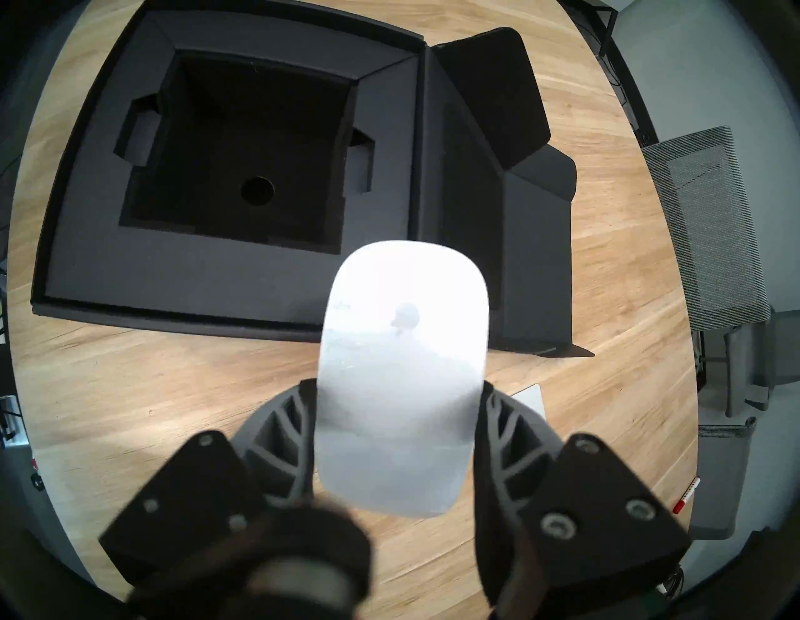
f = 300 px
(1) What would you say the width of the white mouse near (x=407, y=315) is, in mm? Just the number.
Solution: 55
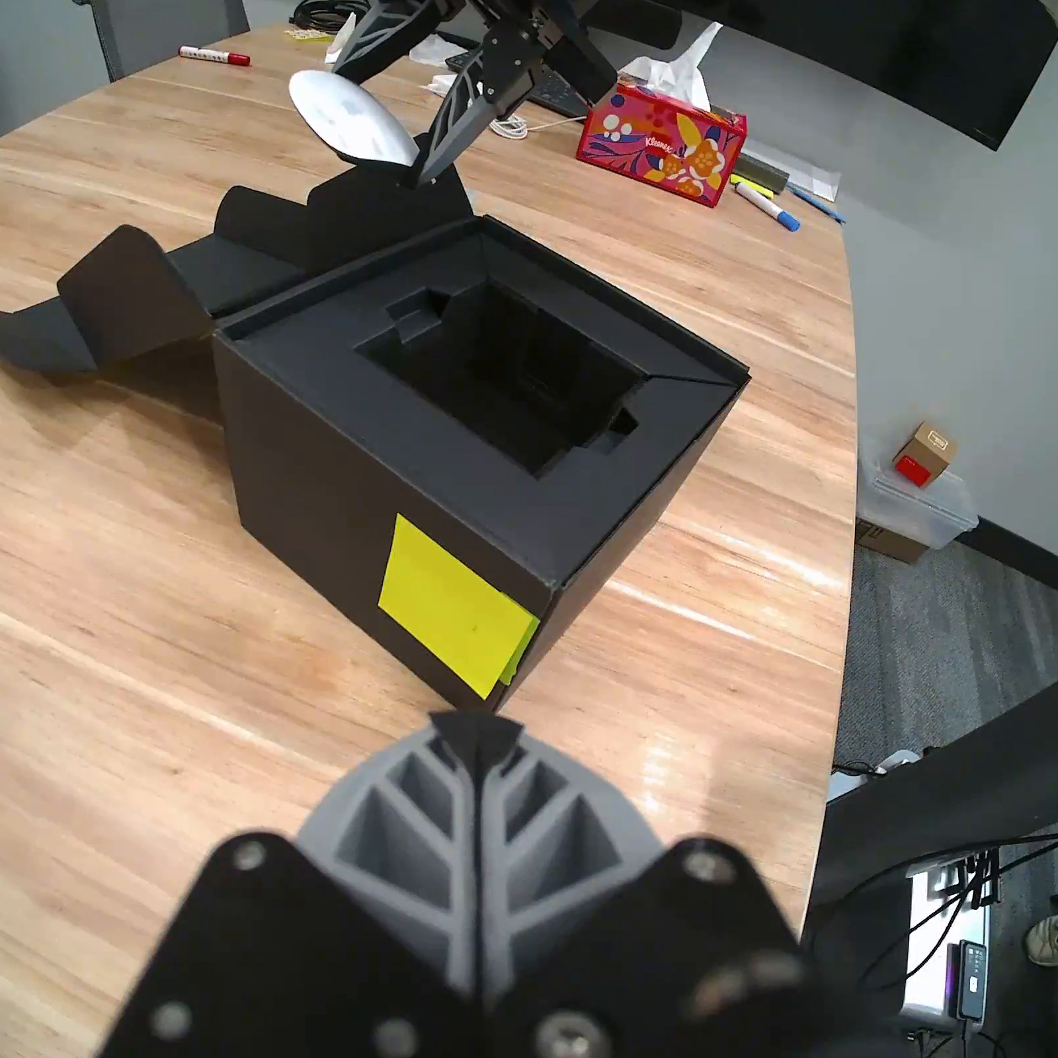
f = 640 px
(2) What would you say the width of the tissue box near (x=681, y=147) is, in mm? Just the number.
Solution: 122
